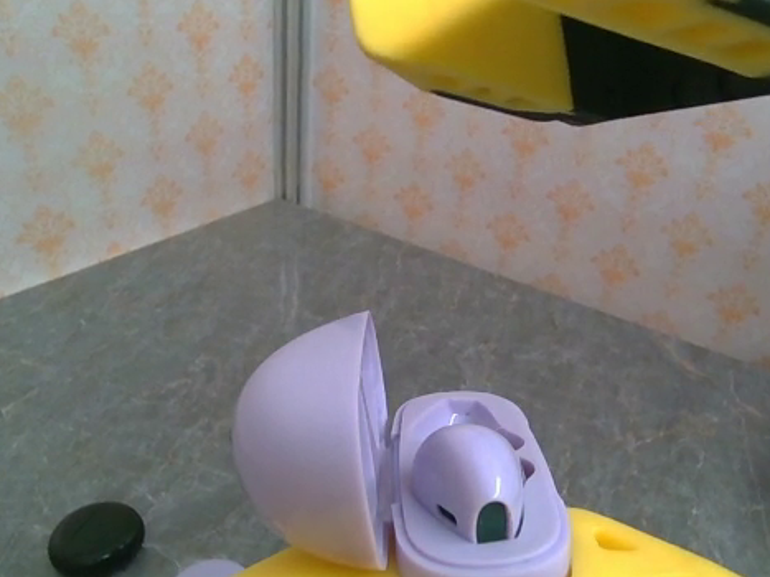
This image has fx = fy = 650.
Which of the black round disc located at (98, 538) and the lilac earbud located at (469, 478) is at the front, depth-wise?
The lilac earbud, it seems.
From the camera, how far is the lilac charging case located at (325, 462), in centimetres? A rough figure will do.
The depth is 6 cm.
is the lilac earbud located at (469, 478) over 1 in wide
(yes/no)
no
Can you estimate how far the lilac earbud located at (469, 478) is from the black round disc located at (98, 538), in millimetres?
That's roughly 390 mm.
